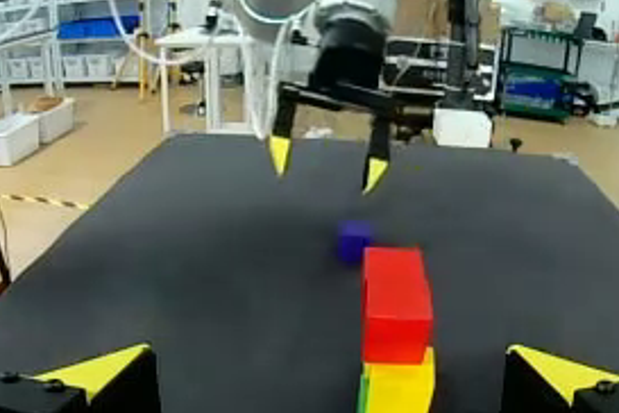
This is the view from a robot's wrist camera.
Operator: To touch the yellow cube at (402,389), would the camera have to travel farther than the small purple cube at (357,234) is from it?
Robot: No
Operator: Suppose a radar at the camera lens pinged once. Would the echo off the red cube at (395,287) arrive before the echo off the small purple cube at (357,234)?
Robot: Yes
